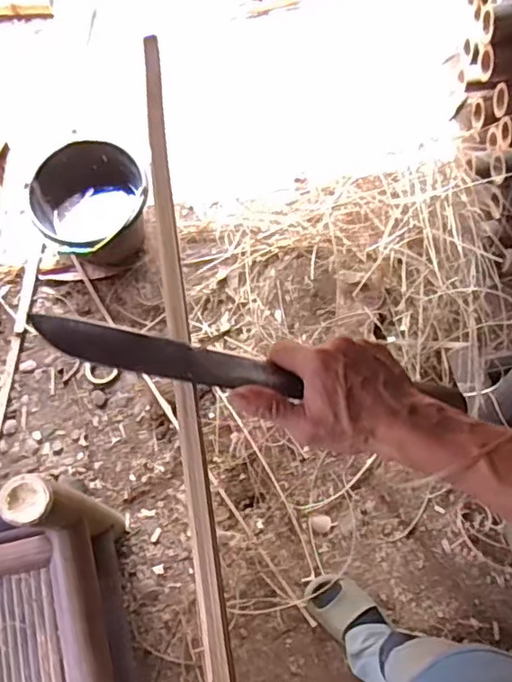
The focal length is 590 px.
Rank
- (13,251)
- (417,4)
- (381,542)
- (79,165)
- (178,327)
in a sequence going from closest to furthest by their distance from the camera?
(178,327) < (381,542) < (79,165) < (13,251) < (417,4)

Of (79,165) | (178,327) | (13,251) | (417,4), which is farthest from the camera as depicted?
(417,4)

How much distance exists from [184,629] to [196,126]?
1.295 m

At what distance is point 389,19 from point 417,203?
2.424ft

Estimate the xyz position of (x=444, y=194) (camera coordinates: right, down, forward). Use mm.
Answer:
(442, -339, 1419)

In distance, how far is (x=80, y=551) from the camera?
3.293ft

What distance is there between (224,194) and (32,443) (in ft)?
2.613

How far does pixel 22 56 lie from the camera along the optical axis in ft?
5.870

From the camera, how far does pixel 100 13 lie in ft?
5.964

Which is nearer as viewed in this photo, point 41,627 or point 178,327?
point 178,327

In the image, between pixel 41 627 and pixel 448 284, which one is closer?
pixel 41 627

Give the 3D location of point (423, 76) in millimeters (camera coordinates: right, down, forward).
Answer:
(459, -718, 1682)

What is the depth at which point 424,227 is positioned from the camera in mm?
1381

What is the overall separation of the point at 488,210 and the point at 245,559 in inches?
39.43

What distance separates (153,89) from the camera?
1.812 feet

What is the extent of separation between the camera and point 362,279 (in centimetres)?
144.0

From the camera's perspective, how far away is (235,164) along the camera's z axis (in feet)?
5.416

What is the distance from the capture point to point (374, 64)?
1.745m

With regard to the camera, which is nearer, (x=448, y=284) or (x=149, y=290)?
(x=448, y=284)

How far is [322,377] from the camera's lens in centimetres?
41.5

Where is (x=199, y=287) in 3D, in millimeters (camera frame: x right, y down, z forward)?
(-140, -129, 1500)

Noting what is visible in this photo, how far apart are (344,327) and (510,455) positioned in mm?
1050

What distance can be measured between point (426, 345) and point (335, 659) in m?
0.727
